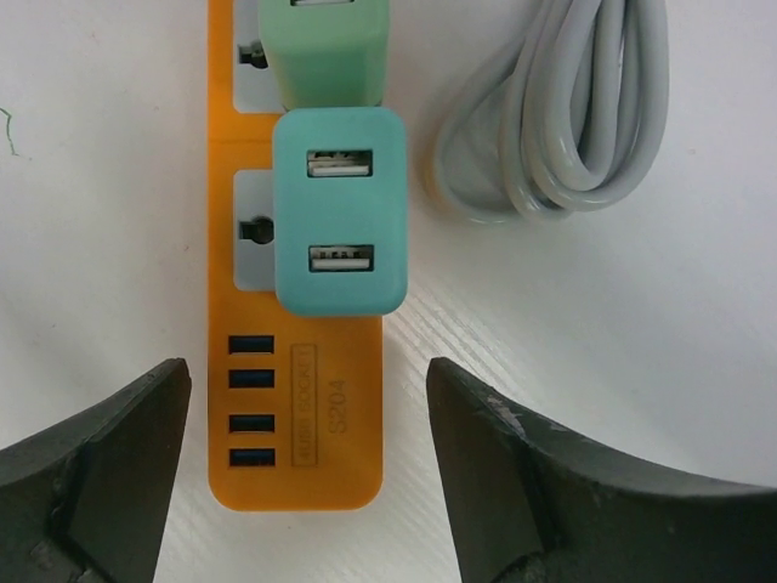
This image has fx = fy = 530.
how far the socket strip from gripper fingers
0.9 inches
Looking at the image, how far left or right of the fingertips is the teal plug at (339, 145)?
0.3 inches right
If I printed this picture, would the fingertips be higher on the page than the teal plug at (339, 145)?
no
